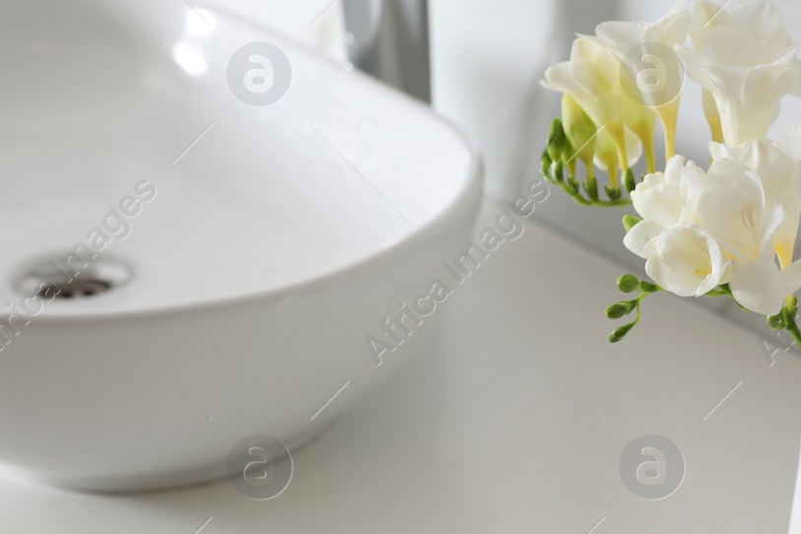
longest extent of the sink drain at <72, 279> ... 63 millimetres
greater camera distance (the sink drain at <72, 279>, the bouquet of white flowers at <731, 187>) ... The sink drain
